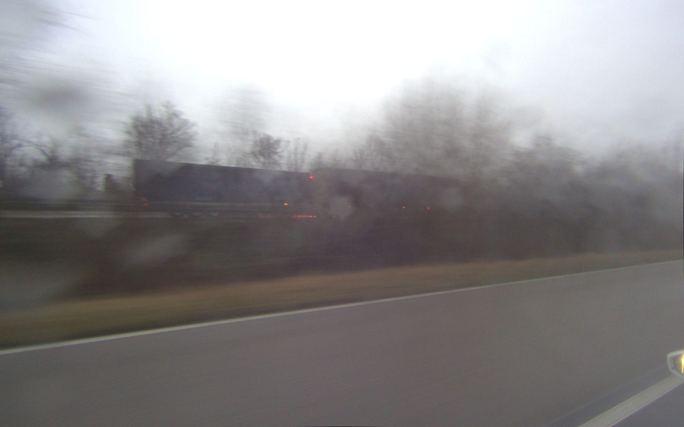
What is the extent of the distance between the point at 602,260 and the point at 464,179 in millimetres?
5507

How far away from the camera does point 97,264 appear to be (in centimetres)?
836

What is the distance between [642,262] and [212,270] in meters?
13.6

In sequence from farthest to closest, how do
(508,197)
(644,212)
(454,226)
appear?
(644,212) > (508,197) > (454,226)

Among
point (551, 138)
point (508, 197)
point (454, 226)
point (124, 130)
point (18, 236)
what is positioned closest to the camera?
point (18, 236)

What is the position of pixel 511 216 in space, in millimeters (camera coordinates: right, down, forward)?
(7429, 26, 15655)

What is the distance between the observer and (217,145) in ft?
38.1

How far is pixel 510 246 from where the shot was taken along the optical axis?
1526cm

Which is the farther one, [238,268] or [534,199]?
[534,199]

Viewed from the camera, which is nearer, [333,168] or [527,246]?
[333,168]

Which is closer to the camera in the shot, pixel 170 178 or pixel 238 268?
pixel 238 268

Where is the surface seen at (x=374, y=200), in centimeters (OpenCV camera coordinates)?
(109, -56, 1270)

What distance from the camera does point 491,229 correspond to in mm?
14317

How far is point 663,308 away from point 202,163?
13128mm

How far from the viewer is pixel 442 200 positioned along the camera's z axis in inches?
556

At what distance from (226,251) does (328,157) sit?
14.7 feet

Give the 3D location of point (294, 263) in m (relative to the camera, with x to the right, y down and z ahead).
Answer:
(-1.52, 1.37, 10.53)

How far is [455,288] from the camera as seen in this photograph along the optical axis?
7.28 meters

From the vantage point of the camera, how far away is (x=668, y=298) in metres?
6.61

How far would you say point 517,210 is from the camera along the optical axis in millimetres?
16104

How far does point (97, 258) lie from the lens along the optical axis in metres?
8.26

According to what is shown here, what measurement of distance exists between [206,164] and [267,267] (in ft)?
18.3

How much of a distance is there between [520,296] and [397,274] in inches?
120
